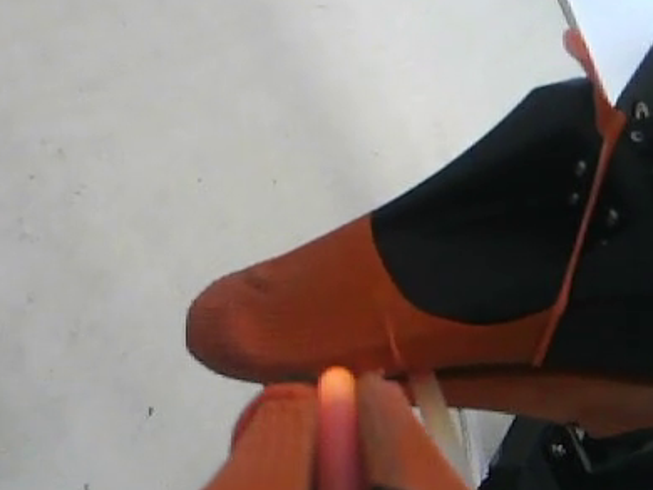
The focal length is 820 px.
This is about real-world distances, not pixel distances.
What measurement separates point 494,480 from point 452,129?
19.9 cm

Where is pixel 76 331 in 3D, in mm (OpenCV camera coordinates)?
(-85, 29, 282)

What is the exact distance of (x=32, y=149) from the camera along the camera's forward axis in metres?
0.285

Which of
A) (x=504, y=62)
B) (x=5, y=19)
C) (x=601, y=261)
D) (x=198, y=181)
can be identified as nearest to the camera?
(x=601, y=261)

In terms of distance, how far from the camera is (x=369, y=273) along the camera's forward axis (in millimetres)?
171

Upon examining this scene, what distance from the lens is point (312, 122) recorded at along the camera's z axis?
400 millimetres

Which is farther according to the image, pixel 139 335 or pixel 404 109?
pixel 404 109

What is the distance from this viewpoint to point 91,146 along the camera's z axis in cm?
30.3

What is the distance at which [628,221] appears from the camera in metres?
0.157

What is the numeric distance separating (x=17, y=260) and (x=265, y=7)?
0.617ft

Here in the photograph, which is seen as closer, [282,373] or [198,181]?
[282,373]

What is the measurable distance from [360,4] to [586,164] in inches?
12.68

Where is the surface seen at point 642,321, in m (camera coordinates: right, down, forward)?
(0.061, 0.015, 0.160)

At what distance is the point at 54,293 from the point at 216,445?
85 millimetres

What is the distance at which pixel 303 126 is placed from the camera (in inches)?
15.56

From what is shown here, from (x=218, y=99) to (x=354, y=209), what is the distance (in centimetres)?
9.0

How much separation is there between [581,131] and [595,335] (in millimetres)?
40

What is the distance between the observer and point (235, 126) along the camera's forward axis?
36.2 centimetres

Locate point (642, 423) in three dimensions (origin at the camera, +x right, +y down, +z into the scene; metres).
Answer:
(0.066, 0.037, 0.174)

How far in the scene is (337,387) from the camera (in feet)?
0.356

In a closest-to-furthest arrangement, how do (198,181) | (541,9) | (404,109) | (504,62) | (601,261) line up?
(601,261)
(198,181)
(404,109)
(504,62)
(541,9)

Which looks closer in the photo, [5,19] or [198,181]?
[5,19]

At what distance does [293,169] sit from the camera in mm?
383
